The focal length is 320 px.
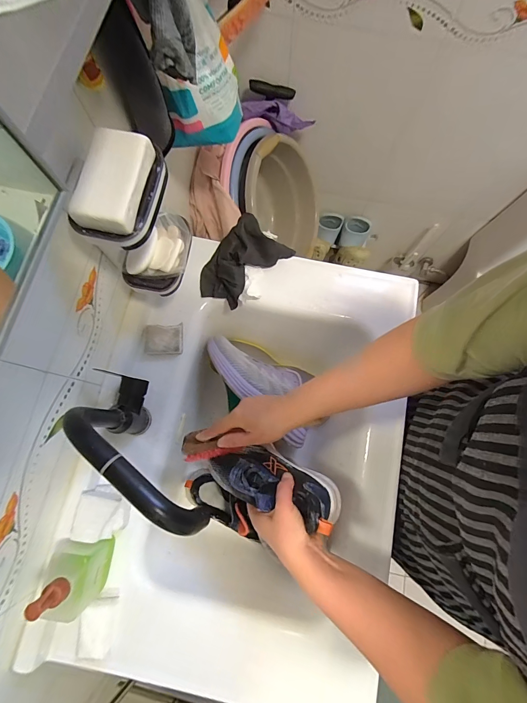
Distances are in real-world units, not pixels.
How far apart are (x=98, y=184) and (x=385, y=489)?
58.2cm

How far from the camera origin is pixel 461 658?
28.3 cm

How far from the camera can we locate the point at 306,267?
0.610m

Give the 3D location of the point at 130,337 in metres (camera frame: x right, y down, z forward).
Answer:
(-0.230, -0.025, 0.551)

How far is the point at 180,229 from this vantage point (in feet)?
1.611

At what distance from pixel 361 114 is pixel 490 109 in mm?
296

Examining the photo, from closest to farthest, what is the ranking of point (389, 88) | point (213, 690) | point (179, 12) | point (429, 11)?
point (179, 12) → point (213, 690) → point (429, 11) → point (389, 88)

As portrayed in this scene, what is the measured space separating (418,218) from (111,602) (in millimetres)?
1318

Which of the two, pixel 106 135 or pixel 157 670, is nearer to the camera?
pixel 106 135

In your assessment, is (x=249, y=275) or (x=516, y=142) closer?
(x=249, y=275)

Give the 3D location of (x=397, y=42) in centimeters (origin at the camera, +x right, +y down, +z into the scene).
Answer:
(27.8, -64.0, 66.0)

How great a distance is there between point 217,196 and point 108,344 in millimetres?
415

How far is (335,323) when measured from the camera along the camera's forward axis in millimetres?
611

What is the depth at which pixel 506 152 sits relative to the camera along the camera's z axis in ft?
2.788

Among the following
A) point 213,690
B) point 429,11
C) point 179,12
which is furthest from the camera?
point 429,11

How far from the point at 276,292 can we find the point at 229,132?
0.860ft

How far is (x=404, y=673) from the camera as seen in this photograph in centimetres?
29.4

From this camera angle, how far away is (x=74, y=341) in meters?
0.435

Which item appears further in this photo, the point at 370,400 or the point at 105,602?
the point at 105,602

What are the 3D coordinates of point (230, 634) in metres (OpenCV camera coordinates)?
(-0.050, 0.429, 0.483)

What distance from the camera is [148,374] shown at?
56.7 cm

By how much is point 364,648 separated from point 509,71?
1049mm

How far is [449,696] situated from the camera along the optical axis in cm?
26.3
